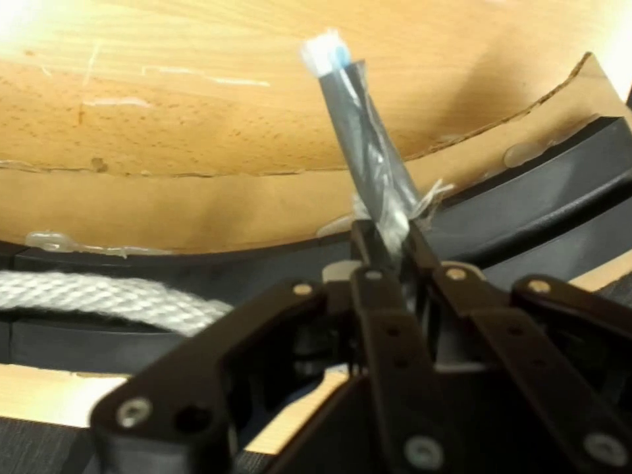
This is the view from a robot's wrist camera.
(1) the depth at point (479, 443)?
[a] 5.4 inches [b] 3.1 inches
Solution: b
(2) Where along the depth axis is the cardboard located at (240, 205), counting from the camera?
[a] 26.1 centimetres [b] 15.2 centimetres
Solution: a
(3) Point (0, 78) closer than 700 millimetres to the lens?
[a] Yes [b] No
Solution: a
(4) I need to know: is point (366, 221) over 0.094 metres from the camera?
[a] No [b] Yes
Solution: b
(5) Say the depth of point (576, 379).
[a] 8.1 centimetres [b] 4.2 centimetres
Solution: a
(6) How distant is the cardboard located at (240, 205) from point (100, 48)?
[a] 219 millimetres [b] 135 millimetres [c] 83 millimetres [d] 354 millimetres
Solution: b
